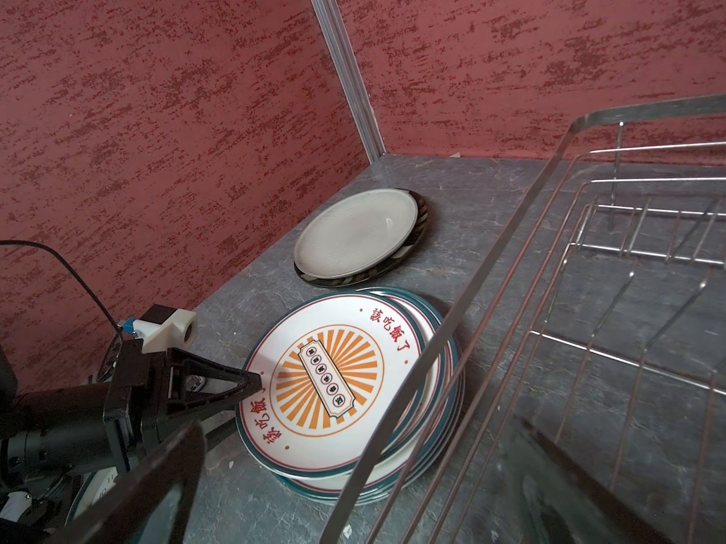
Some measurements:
Q: Looking at this photo, is the spot at pixel (306, 128) or the spot at pixel (59, 190) farther from where the picture was taken?
A: the spot at pixel (306, 128)
Q: The spot at pixel (41, 100) to the spot at pixel (306, 128), how far?
A: 0.425 metres
Q: Let me know the depth of the spot at pixel (664, 481).
A: 0.194 metres
Q: Which is nearer in depth, the spot at pixel (537, 150) or the spot at pixel (624, 330)?
A: the spot at pixel (624, 330)
